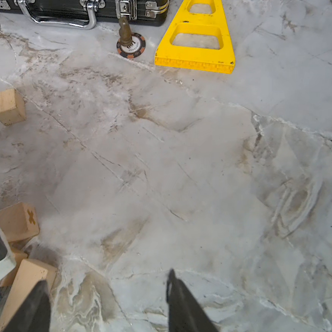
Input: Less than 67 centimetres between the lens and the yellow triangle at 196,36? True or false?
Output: True
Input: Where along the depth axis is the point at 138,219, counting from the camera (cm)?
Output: 27.8 centimetres
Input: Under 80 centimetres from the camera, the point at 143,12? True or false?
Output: True
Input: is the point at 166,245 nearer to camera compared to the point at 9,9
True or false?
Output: True
